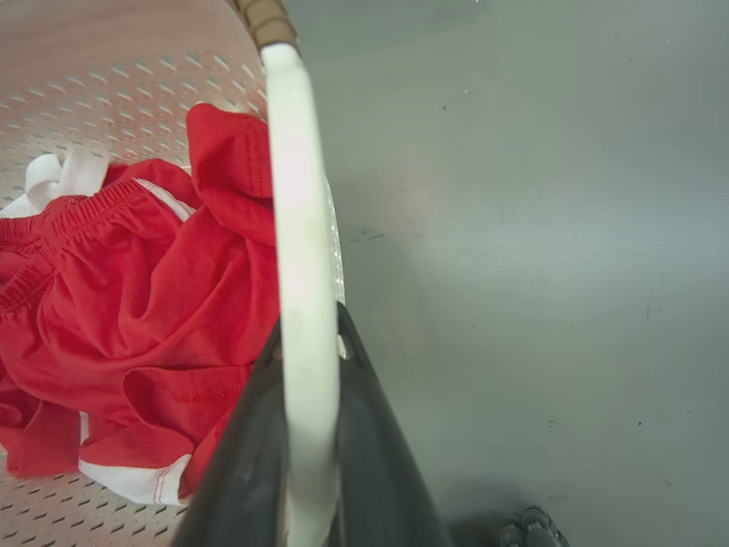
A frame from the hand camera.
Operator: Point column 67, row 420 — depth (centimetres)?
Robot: 20.4 centimeters.
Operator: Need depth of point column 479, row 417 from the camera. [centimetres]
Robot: 30.5 centimeters.
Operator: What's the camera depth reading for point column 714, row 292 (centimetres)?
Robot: 29.2 centimeters.
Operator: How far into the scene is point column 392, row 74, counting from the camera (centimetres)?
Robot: 31.9 centimeters.
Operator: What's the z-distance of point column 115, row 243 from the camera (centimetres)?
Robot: 18.9 centimeters.
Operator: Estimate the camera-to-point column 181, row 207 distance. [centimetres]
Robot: 19.3 centimeters.
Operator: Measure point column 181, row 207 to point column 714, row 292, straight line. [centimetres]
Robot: 37.3 centimeters.
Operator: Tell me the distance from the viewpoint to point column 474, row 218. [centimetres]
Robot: 30.8 centimeters.
